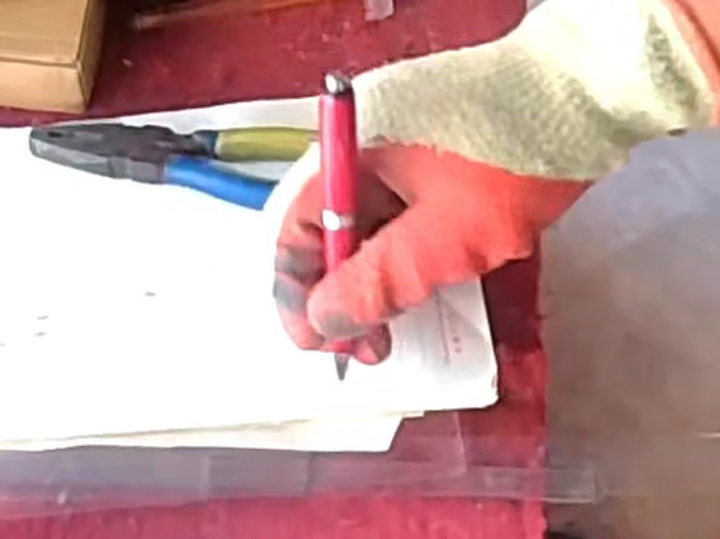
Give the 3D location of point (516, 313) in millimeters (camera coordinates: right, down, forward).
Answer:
(75, 21, 518)

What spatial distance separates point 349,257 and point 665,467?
0.978 m

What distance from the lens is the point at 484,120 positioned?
0.388 m

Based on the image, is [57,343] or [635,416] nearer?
[57,343]

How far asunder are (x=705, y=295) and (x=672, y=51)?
1.069m

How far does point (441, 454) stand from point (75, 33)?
266 millimetres

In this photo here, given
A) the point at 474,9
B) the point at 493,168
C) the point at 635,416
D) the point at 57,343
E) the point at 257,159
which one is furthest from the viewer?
the point at 635,416

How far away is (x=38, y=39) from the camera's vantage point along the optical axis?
1.633ft

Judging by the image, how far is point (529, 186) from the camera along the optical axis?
392 mm

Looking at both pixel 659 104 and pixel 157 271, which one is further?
pixel 157 271

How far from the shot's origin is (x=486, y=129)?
0.387 metres

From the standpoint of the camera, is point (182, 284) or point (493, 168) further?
point (182, 284)

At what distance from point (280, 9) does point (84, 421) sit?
0.246 meters

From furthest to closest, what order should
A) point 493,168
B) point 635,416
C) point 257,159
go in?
1. point 635,416
2. point 257,159
3. point 493,168

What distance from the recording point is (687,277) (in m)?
1.399

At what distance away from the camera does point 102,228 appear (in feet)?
1.606

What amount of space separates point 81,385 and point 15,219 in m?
0.093

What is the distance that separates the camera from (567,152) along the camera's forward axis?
39.5 cm

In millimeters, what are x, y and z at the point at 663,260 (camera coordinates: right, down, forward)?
(388, -11, 1389)

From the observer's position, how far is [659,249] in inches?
54.47

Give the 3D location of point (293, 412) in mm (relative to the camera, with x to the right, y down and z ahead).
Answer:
(-29, 63, 461)

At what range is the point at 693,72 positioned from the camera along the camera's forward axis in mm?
402

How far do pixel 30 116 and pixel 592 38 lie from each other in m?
0.287
